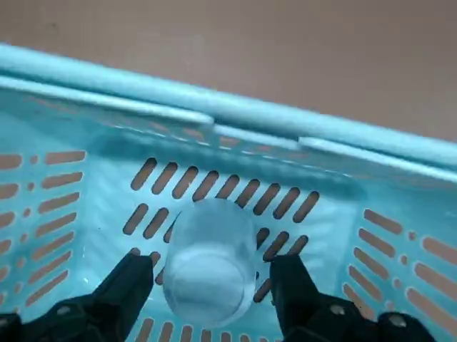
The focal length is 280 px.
the cup real width = 5.7 centimetres
the basket seen at (236, 117) → the cup seen at (210, 265) length = 9.9 centimetres
camera range to the basket = 9.0 centimetres
the cup camera range = 15.8 centimetres
